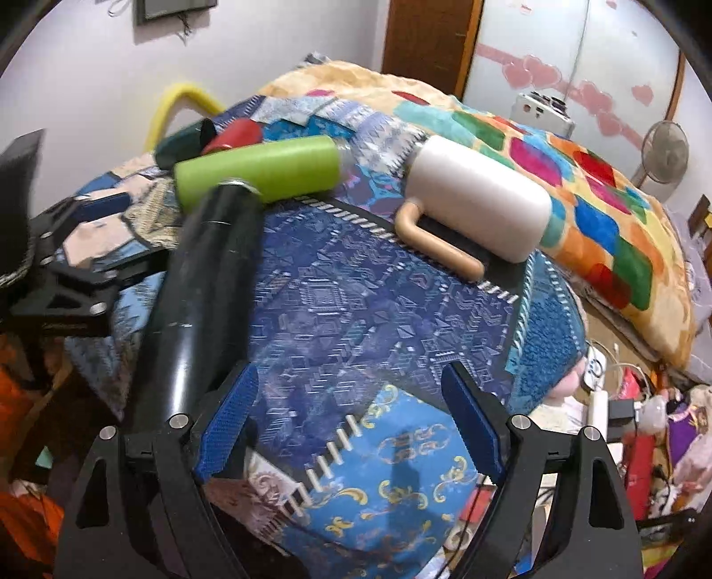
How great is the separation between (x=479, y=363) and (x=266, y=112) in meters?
0.749

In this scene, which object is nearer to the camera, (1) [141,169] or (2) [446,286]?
(2) [446,286]

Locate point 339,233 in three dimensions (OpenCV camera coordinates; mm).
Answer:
(-8, -56, 244)

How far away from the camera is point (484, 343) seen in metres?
0.186

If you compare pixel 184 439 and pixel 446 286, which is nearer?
pixel 184 439

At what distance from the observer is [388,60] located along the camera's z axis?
1.946 meters

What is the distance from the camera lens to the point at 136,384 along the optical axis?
0.299ft

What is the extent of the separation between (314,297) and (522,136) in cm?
76.3

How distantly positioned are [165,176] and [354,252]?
0.995 feet

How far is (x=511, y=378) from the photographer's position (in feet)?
0.556

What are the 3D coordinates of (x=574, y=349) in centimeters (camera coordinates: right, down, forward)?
(30.6, 7.2, 27.3)

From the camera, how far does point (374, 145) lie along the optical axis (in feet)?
1.540

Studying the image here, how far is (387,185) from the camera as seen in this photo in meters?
0.306

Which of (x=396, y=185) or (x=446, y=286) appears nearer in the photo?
(x=446, y=286)

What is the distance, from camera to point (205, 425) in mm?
69

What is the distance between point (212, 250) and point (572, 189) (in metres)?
0.759

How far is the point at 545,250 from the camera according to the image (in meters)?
0.448

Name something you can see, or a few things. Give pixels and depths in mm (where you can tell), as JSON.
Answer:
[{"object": "black flask", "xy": [200, 285], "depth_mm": 123}, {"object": "dark green box", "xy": [183, 143], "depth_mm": 271}, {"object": "red cup", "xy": [236, 134], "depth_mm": 269}, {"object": "tan handle", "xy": [442, 249], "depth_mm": 221}, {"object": "green tumbler", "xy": [258, 172], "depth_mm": 224}, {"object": "colourful quilt", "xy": [579, 178]}]
